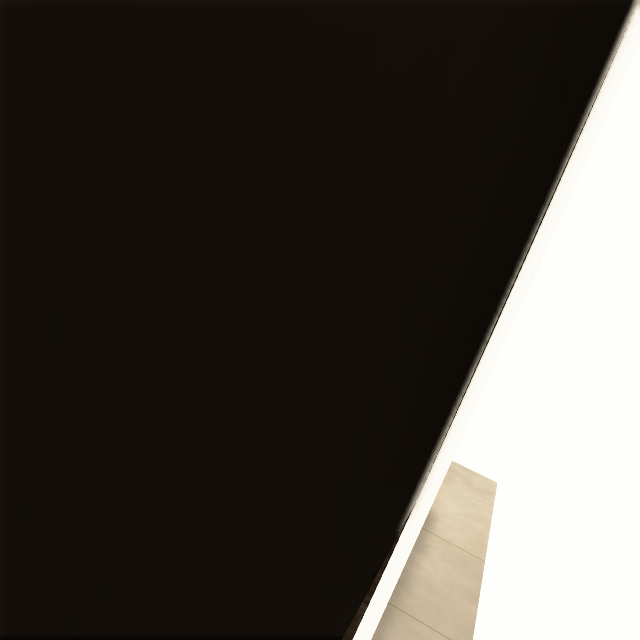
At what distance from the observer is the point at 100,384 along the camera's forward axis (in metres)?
0.087

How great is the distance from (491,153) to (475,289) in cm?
29.9

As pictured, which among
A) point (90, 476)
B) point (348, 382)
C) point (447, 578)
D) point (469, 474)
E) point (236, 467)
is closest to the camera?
point (90, 476)

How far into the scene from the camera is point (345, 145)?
134 millimetres

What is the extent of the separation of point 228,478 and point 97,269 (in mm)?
94

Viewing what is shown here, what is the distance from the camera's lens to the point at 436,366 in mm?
576

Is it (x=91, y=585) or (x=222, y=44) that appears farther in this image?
(x=91, y=585)

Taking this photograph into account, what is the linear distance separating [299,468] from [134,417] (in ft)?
0.439

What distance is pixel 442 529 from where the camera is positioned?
1780 mm

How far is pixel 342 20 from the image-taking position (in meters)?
0.109

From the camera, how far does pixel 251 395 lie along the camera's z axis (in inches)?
5.73

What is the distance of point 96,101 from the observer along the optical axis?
0.065 meters

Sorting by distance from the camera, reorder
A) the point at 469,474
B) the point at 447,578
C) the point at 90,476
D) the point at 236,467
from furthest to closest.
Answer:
the point at 469,474 > the point at 447,578 > the point at 236,467 > the point at 90,476

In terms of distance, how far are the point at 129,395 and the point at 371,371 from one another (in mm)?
191

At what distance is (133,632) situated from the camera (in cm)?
13.9

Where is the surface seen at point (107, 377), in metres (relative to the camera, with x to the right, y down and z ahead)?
(-0.032, 0.009, 0.088)

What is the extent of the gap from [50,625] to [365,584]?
108.9 centimetres

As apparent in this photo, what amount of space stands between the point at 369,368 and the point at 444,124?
0.113m

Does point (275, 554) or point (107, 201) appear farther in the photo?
point (275, 554)

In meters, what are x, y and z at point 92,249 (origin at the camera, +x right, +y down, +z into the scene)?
(-0.029, -0.009, 0.074)

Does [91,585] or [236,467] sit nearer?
[91,585]

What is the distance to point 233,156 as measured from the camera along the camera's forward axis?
94 mm

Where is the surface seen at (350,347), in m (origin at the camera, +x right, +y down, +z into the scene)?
(0.012, 0.010, 0.219)
